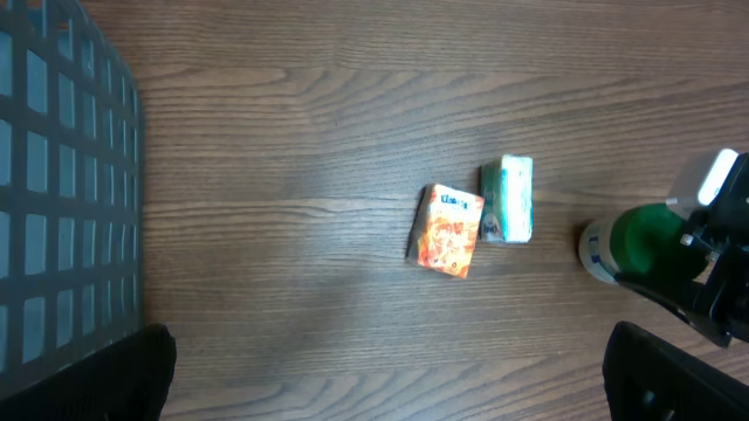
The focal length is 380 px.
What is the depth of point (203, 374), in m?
0.324
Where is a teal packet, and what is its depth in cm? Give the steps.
Position in the image: (508, 171)
Edges: (506, 154), (506, 241)
Span in pixels = 241 − 154 = 87 px
Actual span ≈ 7.4 cm
Depth = focal length × actual span ÷ span in pixels = 380 × 7.4 ÷ 87 = 32.3 cm
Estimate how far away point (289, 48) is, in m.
0.354
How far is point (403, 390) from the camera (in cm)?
34.8
